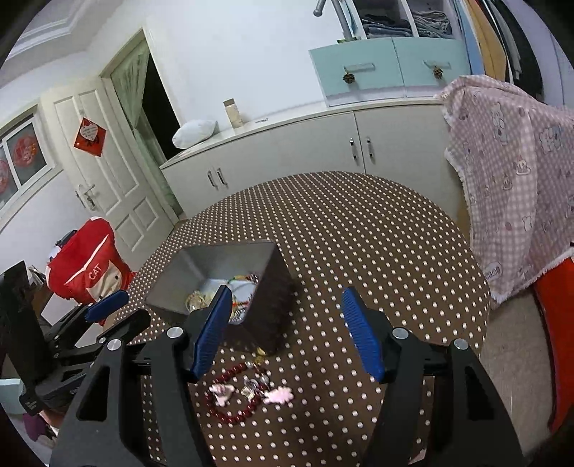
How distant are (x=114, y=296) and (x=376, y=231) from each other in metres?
0.33

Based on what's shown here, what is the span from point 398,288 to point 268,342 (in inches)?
5.42

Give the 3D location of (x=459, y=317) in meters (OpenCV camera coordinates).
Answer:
(0.158, 0.076, 0.147)

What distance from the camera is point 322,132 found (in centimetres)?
86.3

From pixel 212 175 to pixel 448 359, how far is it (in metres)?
1.24

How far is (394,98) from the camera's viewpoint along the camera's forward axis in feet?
2.46

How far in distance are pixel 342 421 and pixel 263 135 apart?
1.02 m

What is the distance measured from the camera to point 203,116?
137.6 centimetres

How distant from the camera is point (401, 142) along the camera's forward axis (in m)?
0.79

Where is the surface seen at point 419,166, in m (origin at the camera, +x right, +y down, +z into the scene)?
(0.592, -0.303, 0.825)

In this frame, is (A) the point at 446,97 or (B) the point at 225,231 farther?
(A) the point at 446,97

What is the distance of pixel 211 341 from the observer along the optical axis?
3.00 inches

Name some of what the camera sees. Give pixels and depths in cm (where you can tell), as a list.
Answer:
- brown white-dotted cloth (376, 233): 27.1 cm
- open doorway (158, 100): 164.7 cm
- dark red bead bracelet (229, 395)
- grey inner wall (222, 262): 26.3 cm

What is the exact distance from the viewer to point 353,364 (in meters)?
0.16

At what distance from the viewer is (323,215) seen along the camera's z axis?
1.126 ft

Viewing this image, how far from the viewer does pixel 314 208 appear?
1.199 ft

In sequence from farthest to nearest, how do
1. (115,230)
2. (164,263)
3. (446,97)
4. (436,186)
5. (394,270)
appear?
(115,230), (436,186), (446,97), (164,263), (394,270)
